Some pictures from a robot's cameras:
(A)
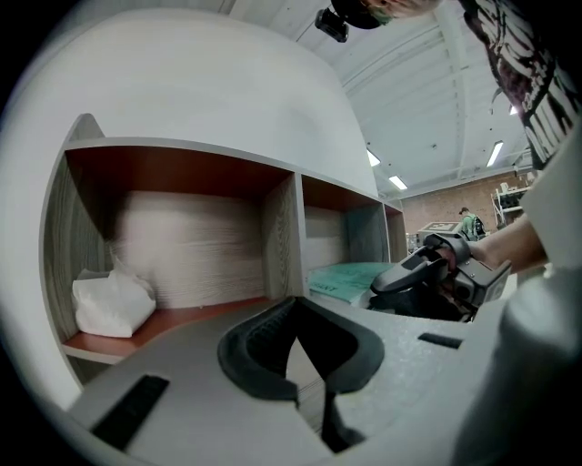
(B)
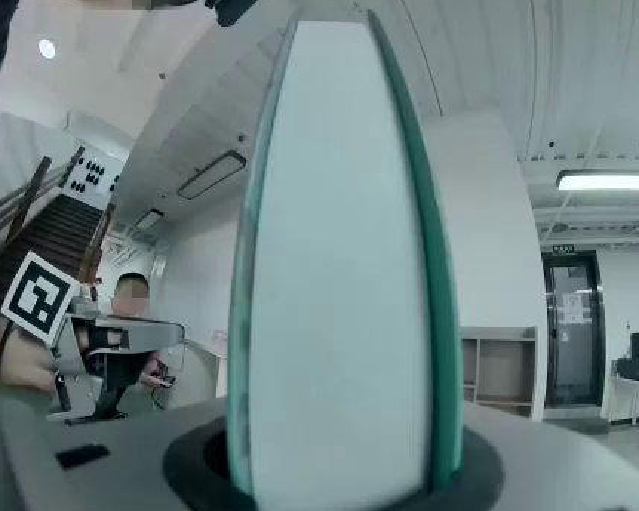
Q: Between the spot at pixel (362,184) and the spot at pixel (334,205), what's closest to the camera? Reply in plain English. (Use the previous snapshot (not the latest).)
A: That would be the spot at pixel (334,205).
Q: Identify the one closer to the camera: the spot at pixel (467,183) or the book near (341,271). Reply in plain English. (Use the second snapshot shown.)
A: Should be the book near (341,271).
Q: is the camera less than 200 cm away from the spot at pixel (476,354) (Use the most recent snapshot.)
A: yes
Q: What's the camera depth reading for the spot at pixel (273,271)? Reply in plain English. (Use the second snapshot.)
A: Close to 6.6 cm.
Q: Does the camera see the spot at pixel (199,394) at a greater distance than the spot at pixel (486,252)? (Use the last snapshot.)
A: yes
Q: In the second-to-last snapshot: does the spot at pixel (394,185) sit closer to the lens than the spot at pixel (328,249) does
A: no
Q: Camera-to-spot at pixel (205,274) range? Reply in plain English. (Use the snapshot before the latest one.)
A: The camera is 21.3 cm from the spot at pixel (205,274).
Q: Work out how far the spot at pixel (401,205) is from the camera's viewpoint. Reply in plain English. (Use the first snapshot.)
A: It's about 50.0 cm away.
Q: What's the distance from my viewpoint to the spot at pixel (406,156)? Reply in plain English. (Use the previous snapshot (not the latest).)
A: Roughly 232.3 cm from the viewpoint.
